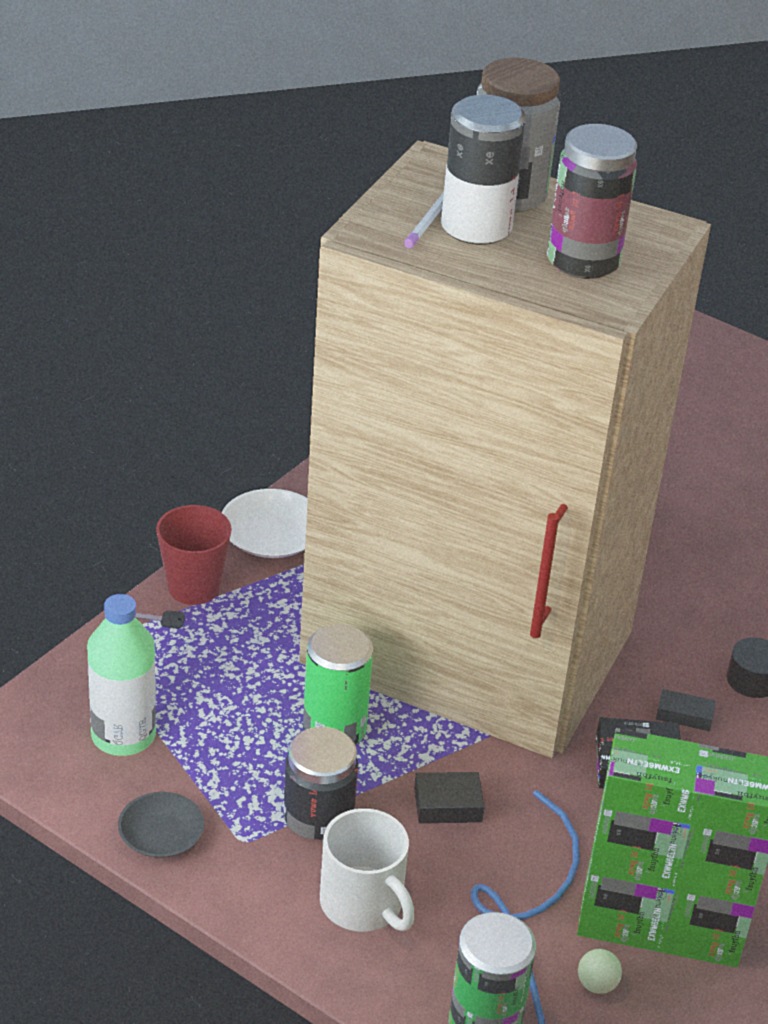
(1) Measured from the camera, is the point at (442,111) farther than the box at (677,848)?
Solution: yes
(2) Is the point at (399,476) nearer than 1 metre to the camera or not?
Solution: no
(3) What distance separates the pencil at (424,223) from the camera?
Solution: about 1.81 metres
(4) Where along the depth axis is the can at (492,971), counting from the camera?
Solution: about 1.67 metres
(5) depth from camera for the point at (344,809)
Solution: about 1.90 metres
